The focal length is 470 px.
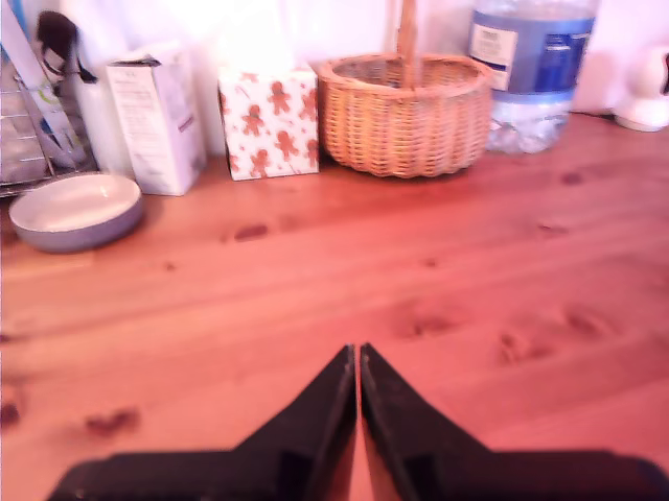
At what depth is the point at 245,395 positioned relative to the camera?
12.85 inches

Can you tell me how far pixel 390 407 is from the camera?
94mm

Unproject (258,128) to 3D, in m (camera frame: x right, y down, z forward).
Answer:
(-0.099, -0.152, 0.563)

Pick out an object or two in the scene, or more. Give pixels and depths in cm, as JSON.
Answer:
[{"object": "basket", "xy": [407, 114], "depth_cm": 53.2}]

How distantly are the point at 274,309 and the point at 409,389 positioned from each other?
1.004ft

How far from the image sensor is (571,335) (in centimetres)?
37.5

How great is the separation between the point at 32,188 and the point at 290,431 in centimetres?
56.0

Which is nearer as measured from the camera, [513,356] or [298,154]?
[513,356]

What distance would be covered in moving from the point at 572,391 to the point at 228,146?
17.32 inches

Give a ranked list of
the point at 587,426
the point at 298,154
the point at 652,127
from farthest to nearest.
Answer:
the point at 652,127 > the point at 298,154 > the point at 587,426

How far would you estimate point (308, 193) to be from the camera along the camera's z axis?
0.57 meters

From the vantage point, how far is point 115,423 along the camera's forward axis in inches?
12.14

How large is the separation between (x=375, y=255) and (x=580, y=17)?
40.2 centimetres

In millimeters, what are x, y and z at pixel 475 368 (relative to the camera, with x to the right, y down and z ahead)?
(98, 83, 347)

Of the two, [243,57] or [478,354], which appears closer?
[478,354]

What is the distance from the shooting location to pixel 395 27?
65.1cm

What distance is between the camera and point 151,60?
0.48 meters

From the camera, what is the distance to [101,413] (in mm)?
314
